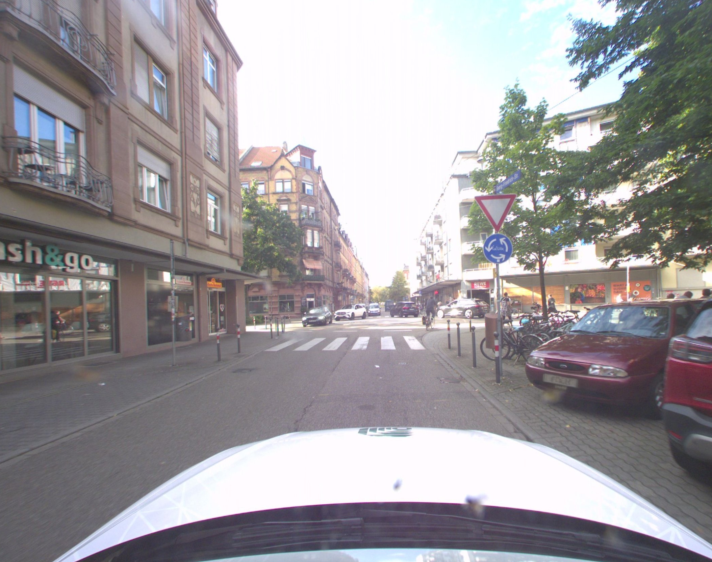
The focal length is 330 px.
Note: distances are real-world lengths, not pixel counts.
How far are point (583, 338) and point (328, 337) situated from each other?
37.6 feet

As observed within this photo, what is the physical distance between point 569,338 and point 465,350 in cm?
483

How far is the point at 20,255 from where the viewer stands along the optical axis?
7.34 m

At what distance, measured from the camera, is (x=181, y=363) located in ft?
29.6

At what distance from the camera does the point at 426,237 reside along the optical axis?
2360 inches

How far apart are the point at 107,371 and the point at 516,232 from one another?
13135 millimetres

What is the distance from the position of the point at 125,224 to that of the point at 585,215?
44.9 ft

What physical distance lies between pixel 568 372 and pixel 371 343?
347 inches

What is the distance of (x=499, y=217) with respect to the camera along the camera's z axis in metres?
6.29

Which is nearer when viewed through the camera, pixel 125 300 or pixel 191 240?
pixel 125 300

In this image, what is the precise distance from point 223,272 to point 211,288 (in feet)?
9.67

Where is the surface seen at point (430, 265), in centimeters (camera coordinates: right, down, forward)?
(1163, -223, 4958)

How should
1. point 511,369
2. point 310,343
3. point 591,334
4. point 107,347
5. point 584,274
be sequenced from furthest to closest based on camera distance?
point 584,274 > point 310,343 > point 107,347 > point 511,369 > point 591,334

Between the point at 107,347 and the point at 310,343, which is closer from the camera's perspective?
the point at 107,347

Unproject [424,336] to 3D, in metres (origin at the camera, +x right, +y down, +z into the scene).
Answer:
(3.09, 2.45, 14.24)

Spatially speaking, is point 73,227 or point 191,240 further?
point 191,240

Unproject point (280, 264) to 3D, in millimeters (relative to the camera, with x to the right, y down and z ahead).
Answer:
(-7626, -1561, 34624)

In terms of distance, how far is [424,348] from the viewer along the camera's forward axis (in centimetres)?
1073

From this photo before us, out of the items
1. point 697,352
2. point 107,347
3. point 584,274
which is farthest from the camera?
point 584,274

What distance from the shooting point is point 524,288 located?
30.1 meters

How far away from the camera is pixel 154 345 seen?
38.2ft

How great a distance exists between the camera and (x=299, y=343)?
42.6ft

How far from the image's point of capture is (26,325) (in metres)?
8.03
